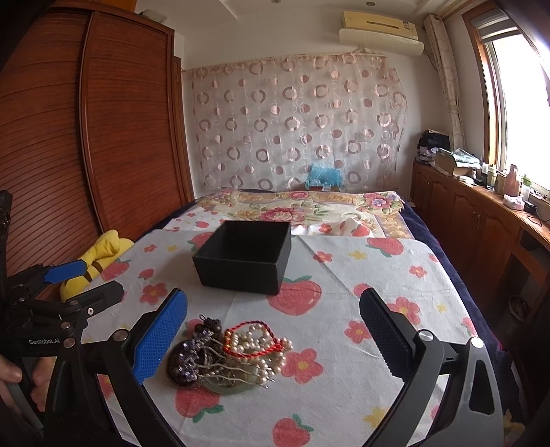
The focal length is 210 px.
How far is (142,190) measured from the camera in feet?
3.322

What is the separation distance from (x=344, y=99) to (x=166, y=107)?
62.74 inches

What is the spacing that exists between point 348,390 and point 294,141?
7.013 ft

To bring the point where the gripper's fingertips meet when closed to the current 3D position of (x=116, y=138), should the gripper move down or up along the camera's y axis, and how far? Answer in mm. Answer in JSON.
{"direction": "up", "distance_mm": 499}

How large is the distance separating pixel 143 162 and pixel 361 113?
1906mm

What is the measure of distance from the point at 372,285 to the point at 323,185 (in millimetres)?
1751

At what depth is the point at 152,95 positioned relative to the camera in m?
0.934

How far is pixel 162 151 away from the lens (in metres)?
1.142

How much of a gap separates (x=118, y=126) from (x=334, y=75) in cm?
189.7

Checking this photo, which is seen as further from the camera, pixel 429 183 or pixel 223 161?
pixel 223 161

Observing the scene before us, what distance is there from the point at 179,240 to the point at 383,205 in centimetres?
122.4

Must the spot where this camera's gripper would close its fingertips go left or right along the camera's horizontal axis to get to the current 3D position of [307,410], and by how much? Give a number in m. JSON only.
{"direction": "right", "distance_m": 0.030}

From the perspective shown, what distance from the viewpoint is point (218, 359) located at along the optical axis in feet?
0.624

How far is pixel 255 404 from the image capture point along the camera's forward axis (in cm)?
15.4

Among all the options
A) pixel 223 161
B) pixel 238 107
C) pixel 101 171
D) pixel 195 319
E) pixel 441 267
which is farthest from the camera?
pixel 223 161

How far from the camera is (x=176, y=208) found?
1355 millimetres

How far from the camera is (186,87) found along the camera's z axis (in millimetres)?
1854

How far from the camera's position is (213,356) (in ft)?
0.621

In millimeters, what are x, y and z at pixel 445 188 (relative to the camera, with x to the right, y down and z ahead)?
(1374, -349, 1264)

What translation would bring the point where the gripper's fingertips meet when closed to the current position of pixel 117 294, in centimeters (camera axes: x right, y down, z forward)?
(-12.7, 1.4, 0.0)

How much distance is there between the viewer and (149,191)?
1.072 metres

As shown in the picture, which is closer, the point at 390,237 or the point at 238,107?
the point at 390,237

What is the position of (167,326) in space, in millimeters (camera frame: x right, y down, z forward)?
(-50, 45, 83)

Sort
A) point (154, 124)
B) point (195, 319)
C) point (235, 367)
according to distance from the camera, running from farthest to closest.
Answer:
point (154, 124)
point (195, 319)
point (235, 367)

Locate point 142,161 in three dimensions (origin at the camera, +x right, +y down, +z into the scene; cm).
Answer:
(-74.5, -39.8, 98.6)

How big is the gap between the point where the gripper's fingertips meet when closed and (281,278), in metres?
0.180
